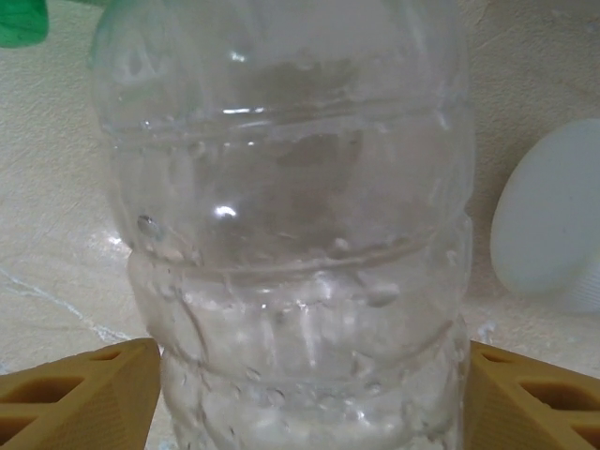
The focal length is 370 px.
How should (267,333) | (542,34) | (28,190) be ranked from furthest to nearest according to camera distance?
(28,190)
(542,34)
(267,333)

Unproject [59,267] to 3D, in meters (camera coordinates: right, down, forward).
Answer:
(-0.077, 0.015, 0.118)

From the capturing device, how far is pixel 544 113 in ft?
0.305

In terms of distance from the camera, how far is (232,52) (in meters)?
0.080

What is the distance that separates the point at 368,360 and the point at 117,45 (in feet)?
0.296

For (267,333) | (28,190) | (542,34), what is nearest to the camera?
(267,333)

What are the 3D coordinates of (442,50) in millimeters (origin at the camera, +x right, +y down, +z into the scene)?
(34, -41, 87)

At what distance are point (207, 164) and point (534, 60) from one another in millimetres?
83

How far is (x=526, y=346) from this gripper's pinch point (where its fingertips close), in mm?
73

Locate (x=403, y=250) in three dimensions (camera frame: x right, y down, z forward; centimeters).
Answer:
(2.1, 0.6, 7.3)

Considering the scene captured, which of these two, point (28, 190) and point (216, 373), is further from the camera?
point (28, 190)

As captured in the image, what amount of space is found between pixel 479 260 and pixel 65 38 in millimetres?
129

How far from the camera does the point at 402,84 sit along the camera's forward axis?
8.3 cm

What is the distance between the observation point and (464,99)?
92mm

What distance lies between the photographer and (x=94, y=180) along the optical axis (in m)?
0.108

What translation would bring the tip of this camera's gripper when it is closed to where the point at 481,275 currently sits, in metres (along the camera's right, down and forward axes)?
(0.053, -0.019, 0.014)

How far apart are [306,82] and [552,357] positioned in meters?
0.112

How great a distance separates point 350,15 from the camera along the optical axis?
0.265ft

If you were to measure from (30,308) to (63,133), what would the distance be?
0.063 meters

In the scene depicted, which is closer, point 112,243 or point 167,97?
point 167,97

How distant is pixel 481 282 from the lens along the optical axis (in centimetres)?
10.8

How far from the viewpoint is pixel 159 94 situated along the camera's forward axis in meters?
0.081

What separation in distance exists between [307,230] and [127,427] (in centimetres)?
5.7

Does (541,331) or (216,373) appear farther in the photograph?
(541,331)

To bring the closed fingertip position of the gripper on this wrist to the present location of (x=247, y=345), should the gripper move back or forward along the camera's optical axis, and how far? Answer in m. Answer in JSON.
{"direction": "back", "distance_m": 0.026}

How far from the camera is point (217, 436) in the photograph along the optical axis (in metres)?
0.071

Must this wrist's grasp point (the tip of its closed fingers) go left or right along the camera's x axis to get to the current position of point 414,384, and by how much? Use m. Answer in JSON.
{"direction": "right", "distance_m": 0.022}
